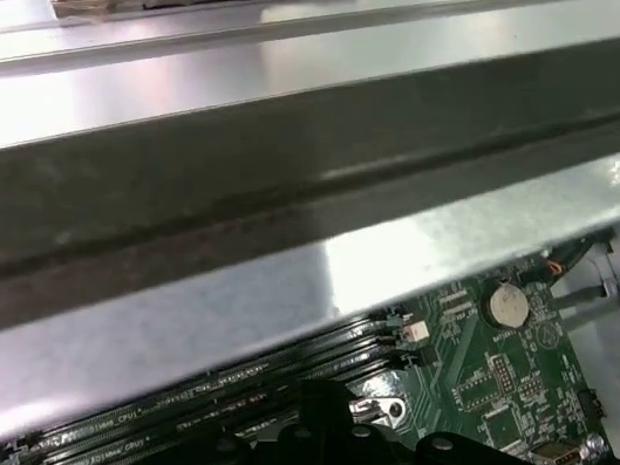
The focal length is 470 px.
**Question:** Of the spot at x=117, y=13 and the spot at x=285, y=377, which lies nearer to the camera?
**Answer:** Pretty sure it's the spot at x=285, y=377.

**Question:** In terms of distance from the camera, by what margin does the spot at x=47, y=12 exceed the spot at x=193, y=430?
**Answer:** My estimate is 3.8 centimeters.

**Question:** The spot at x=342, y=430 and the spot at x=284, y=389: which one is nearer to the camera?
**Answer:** The closer one is the spot at x=342, y=430.

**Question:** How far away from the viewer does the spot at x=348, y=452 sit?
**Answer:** About 10.4 centimeters.

